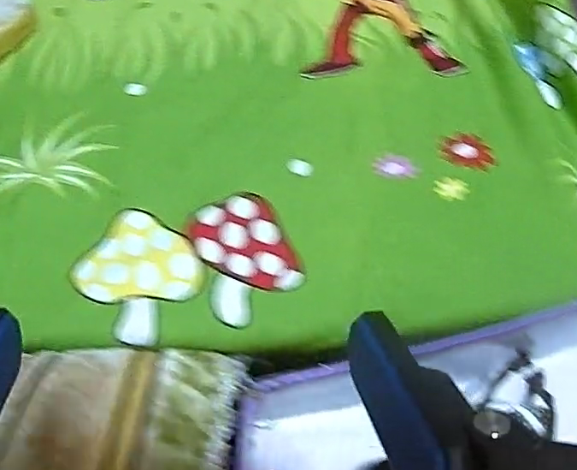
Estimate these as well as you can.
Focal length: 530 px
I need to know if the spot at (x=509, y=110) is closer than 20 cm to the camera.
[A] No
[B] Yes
[A] No

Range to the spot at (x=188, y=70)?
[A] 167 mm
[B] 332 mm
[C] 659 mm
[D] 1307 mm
[B] 332 mm

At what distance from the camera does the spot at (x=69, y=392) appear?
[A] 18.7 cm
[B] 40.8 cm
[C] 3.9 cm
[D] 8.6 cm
[A] 18.7 cm

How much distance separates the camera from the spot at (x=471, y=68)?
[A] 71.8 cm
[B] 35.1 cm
[B] 35.1 cm

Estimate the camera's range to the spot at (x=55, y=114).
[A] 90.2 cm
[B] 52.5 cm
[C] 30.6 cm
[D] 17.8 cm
[C] 30.6 cm

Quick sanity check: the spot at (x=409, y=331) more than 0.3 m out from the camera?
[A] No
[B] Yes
[A] No

